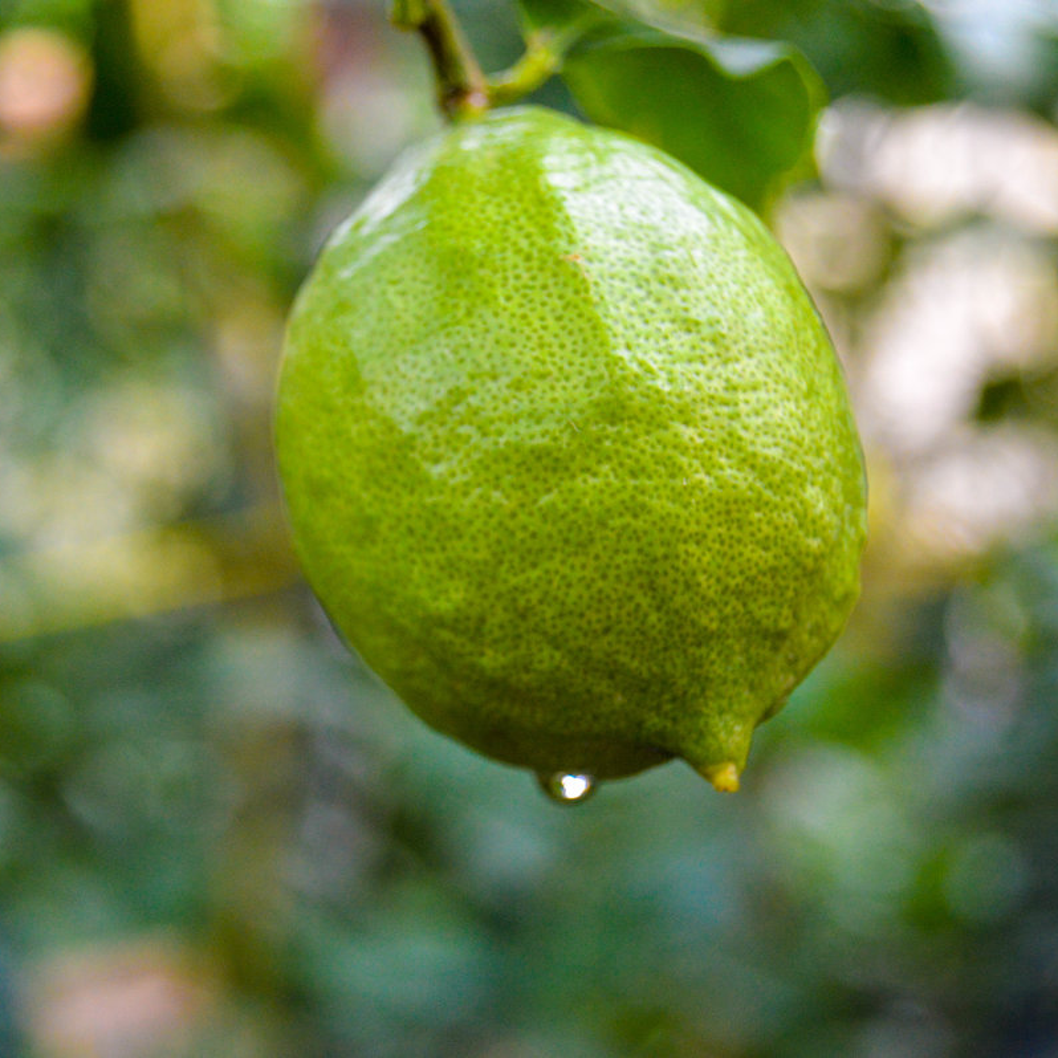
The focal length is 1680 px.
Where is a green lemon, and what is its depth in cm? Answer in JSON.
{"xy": [572, 451], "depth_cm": 17.9}
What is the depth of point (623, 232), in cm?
19.1
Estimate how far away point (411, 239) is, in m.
0.19
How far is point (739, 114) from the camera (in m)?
0.22
